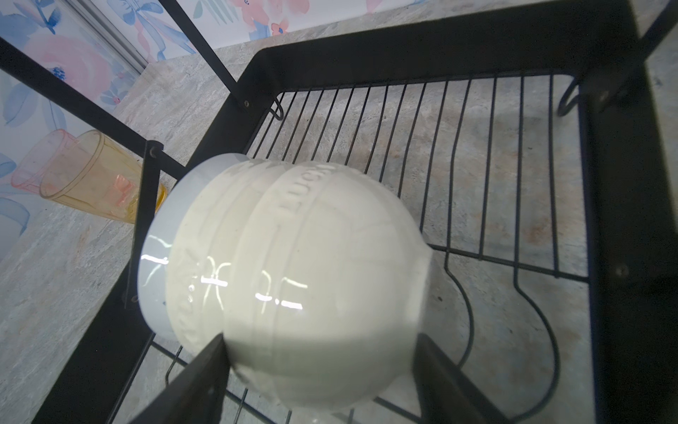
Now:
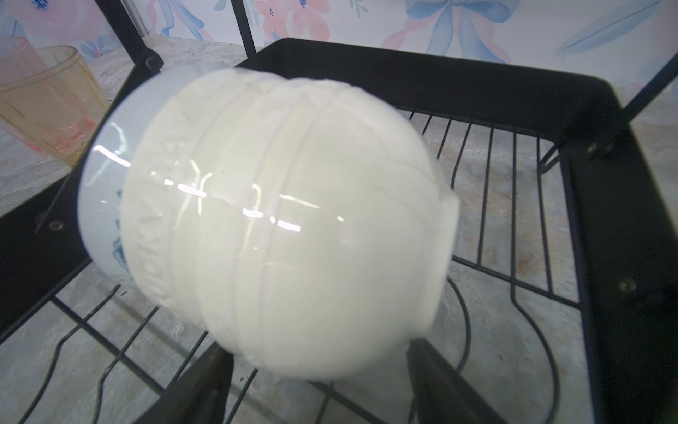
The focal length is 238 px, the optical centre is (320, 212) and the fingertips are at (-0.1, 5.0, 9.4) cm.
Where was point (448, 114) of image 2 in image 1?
[444, 76]
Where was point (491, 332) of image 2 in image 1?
[501, 308]
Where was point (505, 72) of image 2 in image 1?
[498, 18]
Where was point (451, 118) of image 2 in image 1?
[448, 80]
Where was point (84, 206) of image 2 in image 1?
[143, 302]
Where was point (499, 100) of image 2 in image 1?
[498, 49]
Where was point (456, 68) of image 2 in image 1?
[441, 28]
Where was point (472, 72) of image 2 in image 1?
[460, 28]
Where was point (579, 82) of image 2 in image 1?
[589, 7]
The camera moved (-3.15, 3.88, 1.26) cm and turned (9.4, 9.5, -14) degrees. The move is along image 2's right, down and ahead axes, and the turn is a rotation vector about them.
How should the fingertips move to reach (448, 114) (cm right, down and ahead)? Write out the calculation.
In image 1: (444, 76)
Lens distortion: small
With the camera's turn undone = (444, 76) rotated by (-9.4, -9.5, 14) degrees = (412, 155)
Disparity in y = 155 - 114 = 41 px
Pixels from centre = 155 - 212 = -57 px
Depth = (focal length · move down - pixels from centre · move ahead) / disparity = (238 · 3.88 - (-57) · 1.26) / 41 = (923.44 - (-71.82)) / 41 = 995.26 / 41 = 24.3 cm
Right of the camera ≈ 13.2 cm
Down from the camera ≈ -9.4 cm
Offset = (right, down, depth) - fingertips = (13.2, -9.4, 24.3) - (-0.1, 5.0, 9.4) = (13.3, -14.4, 14.9) cm
Between the fingers? no
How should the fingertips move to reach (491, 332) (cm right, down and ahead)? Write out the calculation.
In image 1: (501, 308)
Lens distortion: small
With the camera's turn undone = (501, 308) rotated by (-9.4, -9.5, 14) degrees = (427, 382)
Disparity in x = 427 - 491 = -64 px
Pixels from centre = 427 - 320 = 107 px
Depth = (focal length · move right - pixels from centre · move ahead) / disparity = (238 · (-3.15) - 107 · 1.26) / (-64) = (-749.7 - 134.82) / (-64) = -884.52 / (-64) = 13.8 cm
Right of the camera ≈ 10.0 cm
Down from the camera ≈ 6.5 cm
Offset = (right, down, depth) - fingertips = (10.0, 6.5, 13.8) - (-0.1, 5.0, 9.4) = (10.1, 1.5, 4.4) cm
Between the fingers? no
